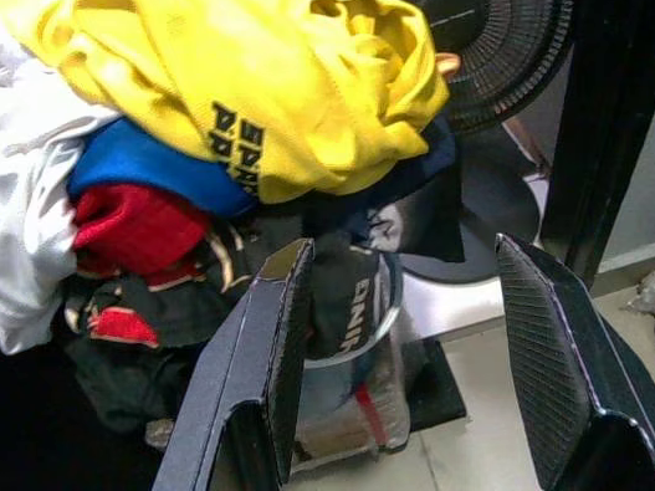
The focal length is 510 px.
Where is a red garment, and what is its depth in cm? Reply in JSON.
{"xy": [138, 229], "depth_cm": 28.6}
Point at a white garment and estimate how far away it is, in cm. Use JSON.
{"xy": [14, 121], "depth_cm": 31.0}
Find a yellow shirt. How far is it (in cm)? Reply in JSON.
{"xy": [270, 59], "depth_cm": 29.9}
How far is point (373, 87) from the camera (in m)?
0.330
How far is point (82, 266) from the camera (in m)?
0.314
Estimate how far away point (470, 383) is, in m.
0.836
